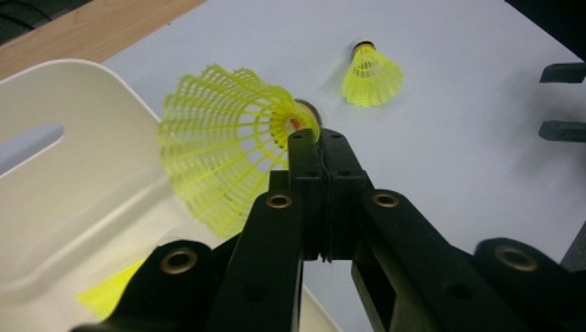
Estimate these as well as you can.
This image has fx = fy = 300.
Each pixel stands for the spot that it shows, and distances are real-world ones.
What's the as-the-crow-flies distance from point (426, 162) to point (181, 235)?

About 27 centimeters apart.

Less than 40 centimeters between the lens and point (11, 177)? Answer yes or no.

Yes.

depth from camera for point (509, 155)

It's about 36 centimeters away.

